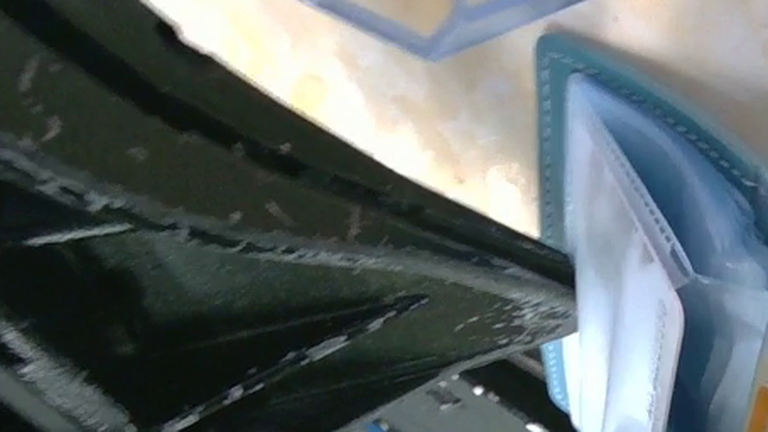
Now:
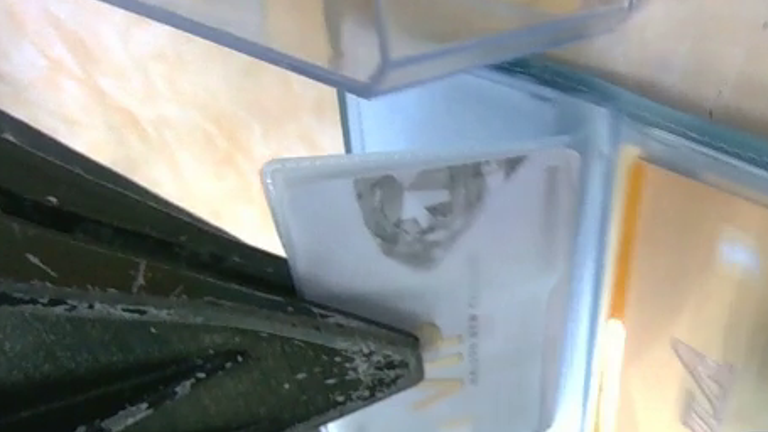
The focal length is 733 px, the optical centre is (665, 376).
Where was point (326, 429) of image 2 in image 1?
moved
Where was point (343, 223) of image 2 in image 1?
moved
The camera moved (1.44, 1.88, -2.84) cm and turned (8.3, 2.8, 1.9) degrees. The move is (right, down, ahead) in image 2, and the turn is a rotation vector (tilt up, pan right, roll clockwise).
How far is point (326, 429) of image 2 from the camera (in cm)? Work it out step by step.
In image 1: it moved, so can't triangulate
Depth ≈ 15.6 cm
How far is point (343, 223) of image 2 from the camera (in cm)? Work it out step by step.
In image 1: it moved, so can't triangulate
Depth ≈ 12.8 cm
